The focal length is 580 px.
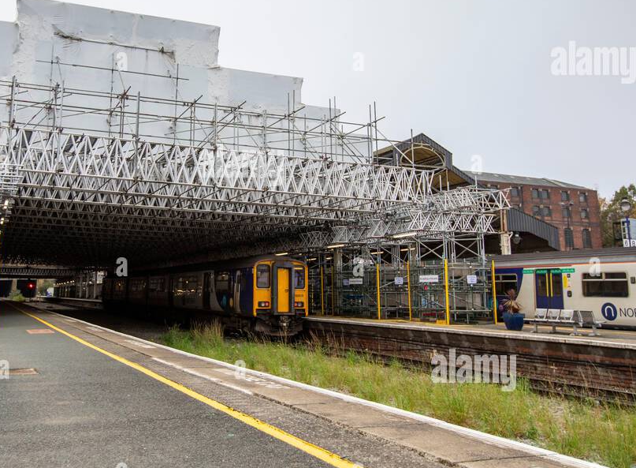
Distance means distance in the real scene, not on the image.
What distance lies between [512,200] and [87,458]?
7368 centimetres

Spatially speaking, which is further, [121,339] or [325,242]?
[325,242]

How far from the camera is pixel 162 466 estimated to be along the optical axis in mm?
4657

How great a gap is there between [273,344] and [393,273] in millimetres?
9226

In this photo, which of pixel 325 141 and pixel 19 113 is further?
pixel 325 141

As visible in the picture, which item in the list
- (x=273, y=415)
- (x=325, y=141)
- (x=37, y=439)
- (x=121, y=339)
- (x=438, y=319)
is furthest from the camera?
(x=325, y=141)

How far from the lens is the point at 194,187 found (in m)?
24.4

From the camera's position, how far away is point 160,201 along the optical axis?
27.3 meters

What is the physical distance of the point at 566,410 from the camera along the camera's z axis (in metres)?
10.7

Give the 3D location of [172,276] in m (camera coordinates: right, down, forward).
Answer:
(-8.00, 2.35, 31.46)

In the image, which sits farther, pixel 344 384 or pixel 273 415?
pixel 344 384

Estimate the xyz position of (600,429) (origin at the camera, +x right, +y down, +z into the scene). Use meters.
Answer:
(3.38, 2.36, 7.73)

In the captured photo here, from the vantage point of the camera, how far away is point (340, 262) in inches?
1314

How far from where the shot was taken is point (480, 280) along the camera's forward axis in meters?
25.1

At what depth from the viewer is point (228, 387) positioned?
8.40m

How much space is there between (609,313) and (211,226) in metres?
21.2

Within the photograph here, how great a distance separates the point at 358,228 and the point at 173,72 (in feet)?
55.3

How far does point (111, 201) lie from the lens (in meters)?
26.1

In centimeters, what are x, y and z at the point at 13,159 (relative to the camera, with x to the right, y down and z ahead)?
(-1188, -290, 2126)

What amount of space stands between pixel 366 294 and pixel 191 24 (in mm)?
22663

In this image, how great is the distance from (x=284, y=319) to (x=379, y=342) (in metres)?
3.92

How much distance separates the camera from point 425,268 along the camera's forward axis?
2598 cm

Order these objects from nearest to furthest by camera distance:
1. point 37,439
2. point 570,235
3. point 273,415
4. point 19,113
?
point 37,439 < point 273,415 < point 19,113 < point 570,235
